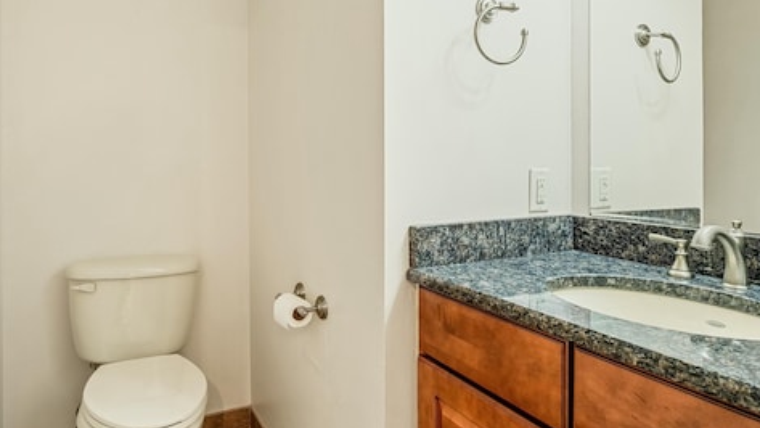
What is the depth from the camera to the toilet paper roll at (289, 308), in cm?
154.3
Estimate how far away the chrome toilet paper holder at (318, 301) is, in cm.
151.5
